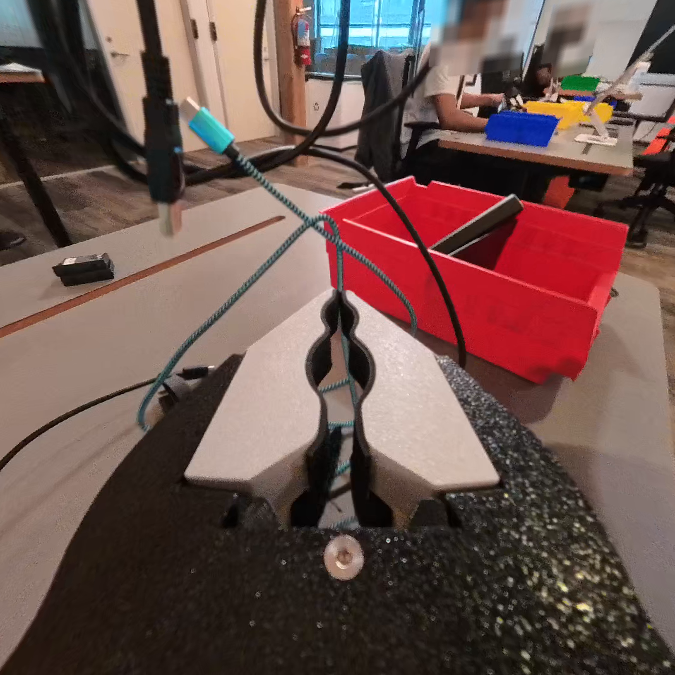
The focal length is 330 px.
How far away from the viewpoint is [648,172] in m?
2.322

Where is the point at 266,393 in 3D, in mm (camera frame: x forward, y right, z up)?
(84, -18, -14)

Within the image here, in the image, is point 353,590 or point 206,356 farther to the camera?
point 206,356

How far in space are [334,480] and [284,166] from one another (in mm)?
3890

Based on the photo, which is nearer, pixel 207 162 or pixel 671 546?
pixel 671 546

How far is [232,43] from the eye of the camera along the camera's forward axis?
3767mm

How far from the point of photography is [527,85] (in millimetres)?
3169

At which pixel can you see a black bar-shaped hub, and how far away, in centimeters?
[478,226], 39.3 centimeters

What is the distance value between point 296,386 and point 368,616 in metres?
0.050

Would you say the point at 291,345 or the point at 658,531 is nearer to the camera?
the point at 291,345

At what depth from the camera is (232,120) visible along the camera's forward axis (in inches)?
163.47

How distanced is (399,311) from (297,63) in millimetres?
3659

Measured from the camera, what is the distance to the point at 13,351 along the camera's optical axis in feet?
1.108

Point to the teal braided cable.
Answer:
[287,204]

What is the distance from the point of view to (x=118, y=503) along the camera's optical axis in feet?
0.202

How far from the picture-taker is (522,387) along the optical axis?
12.55 inches

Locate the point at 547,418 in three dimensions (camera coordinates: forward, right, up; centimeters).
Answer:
(29.3, 18.4, -7.0)

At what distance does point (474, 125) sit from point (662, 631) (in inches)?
78.59

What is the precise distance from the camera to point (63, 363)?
32.8cm

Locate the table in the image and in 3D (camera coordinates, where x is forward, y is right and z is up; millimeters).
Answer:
[93,342], at (352, -256, -4)
